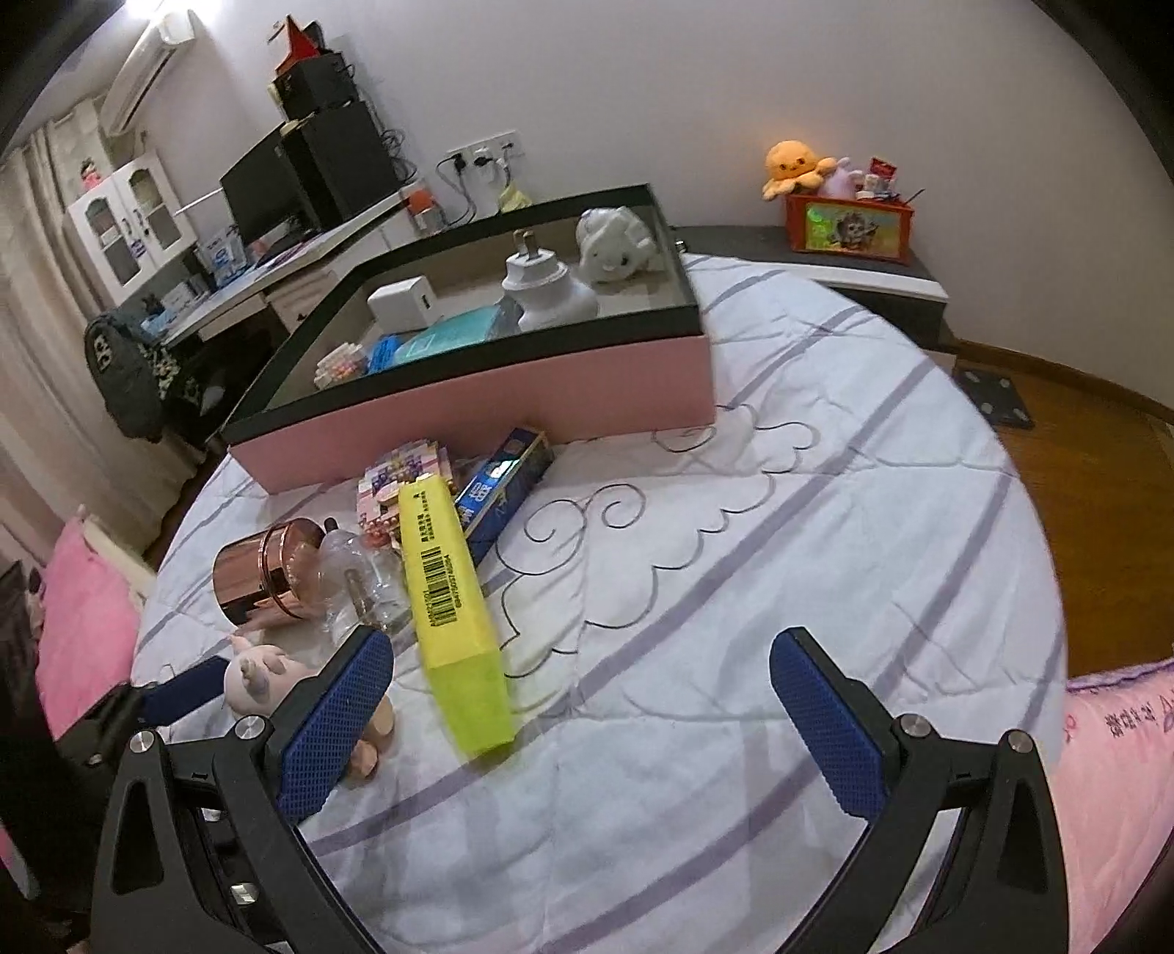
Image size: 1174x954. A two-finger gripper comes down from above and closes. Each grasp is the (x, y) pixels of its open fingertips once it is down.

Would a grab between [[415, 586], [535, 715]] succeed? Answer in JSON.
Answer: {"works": false, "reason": "finger_hits_object"}

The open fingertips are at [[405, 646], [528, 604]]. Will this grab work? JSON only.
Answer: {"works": true}

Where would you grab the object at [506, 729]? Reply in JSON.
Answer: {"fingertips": [[406, 637], [521, 593]]}

